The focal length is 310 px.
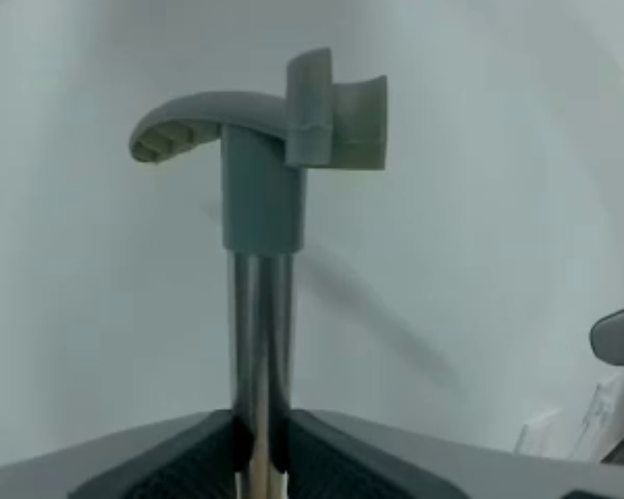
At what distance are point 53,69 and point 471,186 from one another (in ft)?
1.059

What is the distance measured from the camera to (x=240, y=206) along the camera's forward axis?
0.285 ft

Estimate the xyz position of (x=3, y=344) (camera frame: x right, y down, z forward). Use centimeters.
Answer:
(-19.7, 6.1, 14.0)

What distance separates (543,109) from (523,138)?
0.188 ft

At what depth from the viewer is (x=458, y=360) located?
0.925ft

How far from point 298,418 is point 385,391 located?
185 mm

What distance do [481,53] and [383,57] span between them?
0.115 meters

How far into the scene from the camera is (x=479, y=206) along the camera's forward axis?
0.267m

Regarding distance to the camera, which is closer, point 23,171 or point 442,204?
point 23,171

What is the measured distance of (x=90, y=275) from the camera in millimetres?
161

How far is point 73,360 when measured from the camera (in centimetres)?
16.0

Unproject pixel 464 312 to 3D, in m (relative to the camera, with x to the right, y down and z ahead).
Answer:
(0.141, 0.057, 0.276)

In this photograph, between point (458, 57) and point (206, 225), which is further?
point (458, 57)

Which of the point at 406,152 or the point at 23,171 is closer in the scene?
the point at 23,171

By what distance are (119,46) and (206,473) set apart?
0.227m

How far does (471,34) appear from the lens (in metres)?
0.248

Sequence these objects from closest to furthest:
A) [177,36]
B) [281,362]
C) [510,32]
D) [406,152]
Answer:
[281,362], [177,36], [406,152], [510,32]

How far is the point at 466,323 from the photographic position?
279 mm

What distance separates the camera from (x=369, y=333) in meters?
0.239

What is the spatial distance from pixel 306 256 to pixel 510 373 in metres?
0.288

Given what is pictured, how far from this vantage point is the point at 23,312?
5.71 inches

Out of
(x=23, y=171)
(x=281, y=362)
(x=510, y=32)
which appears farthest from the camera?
(x=510, y=32)

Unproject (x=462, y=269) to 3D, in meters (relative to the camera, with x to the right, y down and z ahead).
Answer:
(0.133, 0.017, 0.268)
